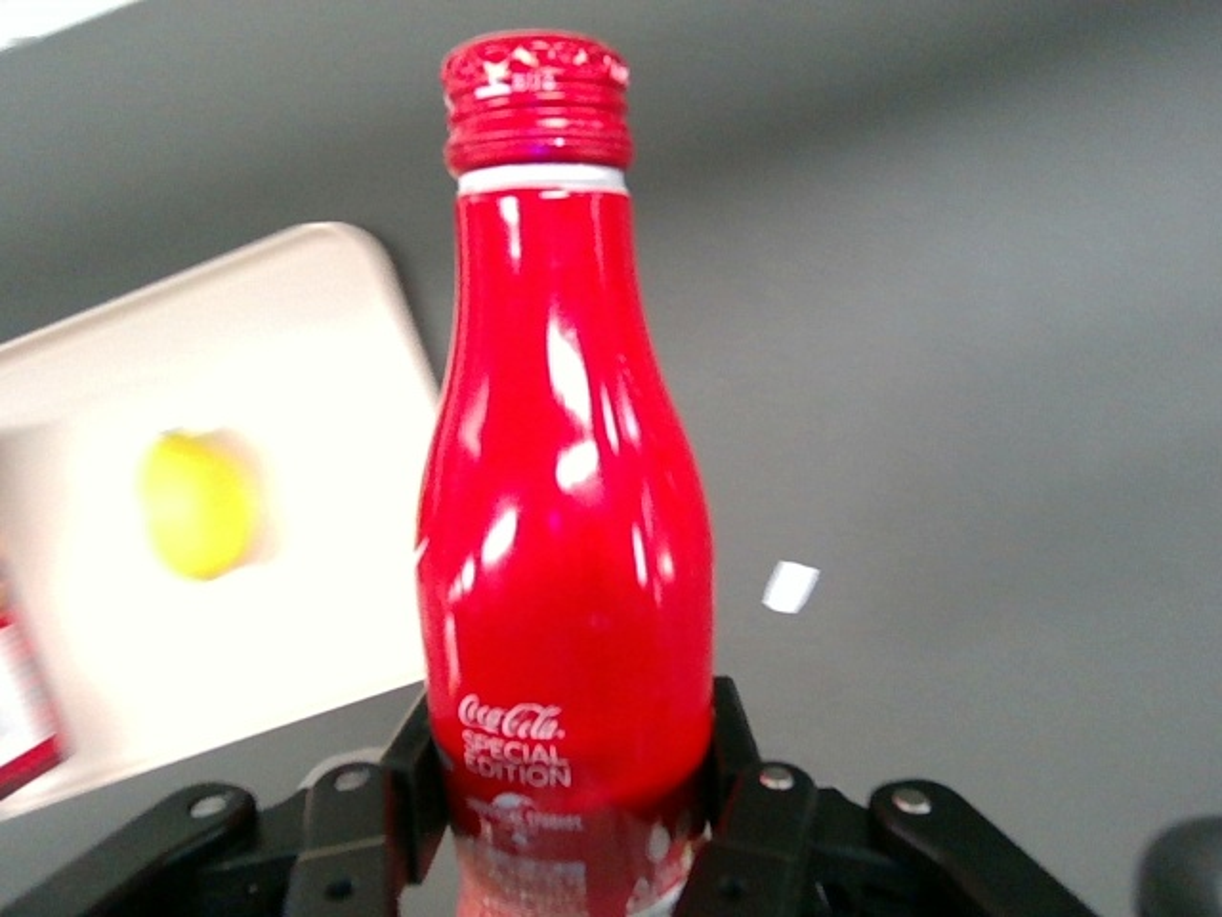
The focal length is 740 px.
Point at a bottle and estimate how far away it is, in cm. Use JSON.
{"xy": [566, 545], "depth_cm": 10.1}
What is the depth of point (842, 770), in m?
0.417
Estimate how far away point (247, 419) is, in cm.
43.0
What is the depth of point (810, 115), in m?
0.396
